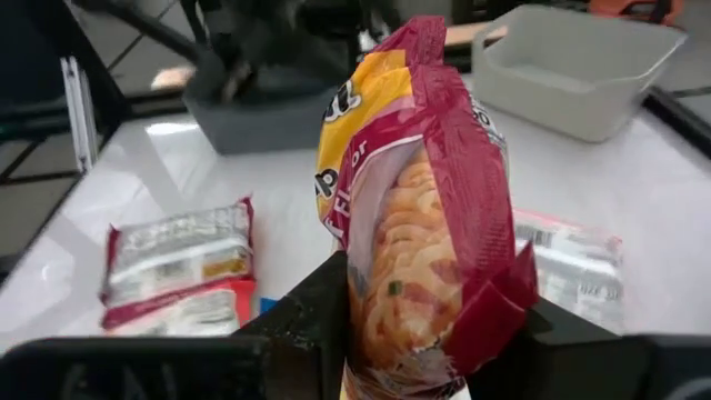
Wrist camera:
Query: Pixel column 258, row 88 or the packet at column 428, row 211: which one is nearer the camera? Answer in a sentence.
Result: The packet at column 428, row 211 is closest.
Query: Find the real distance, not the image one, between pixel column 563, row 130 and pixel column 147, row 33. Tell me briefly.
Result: Looks like 53.2 cm.
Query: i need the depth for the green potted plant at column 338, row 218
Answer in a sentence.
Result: I'd need a view that shows the green potted plant, and this one doesn't.
